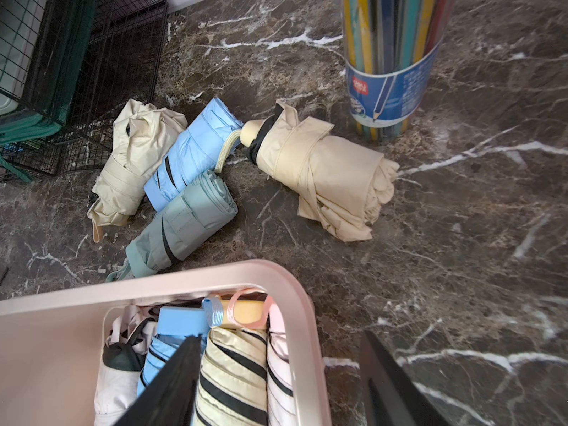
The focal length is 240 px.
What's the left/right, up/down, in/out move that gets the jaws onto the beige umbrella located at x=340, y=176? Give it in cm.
Move 5.9cm to the right, 2.2cm up and 13.8cm forward.
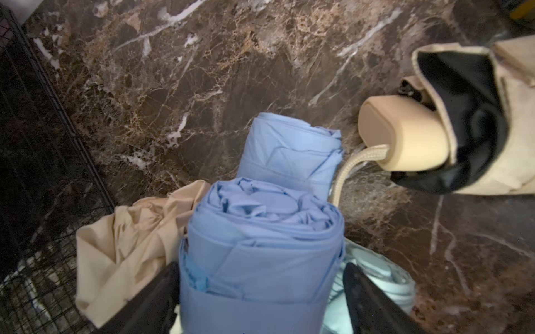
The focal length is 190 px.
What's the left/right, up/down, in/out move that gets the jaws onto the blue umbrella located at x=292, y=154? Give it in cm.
Move 1.6cm to the right, 4.9cm up and 2.8cm forward.
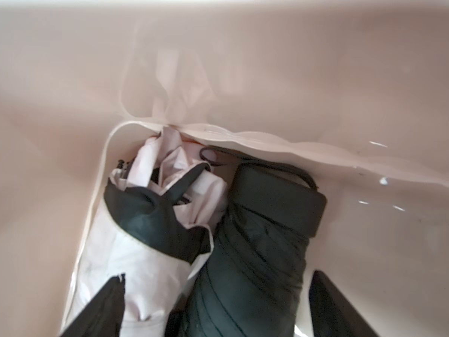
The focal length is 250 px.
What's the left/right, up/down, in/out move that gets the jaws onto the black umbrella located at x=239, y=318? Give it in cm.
Move 1.3cm to the right, 4.1cm down and 1.7cm forward.
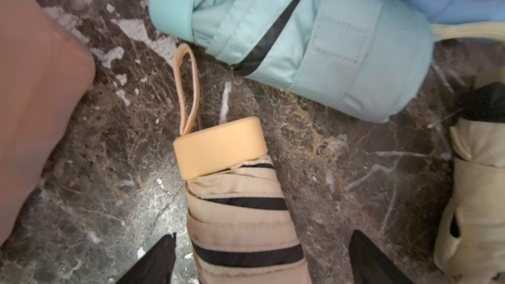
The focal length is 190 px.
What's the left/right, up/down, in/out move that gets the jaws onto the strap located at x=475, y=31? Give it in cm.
Move 13.1cm to the right, 8.9cm up and 7.1cm forward.
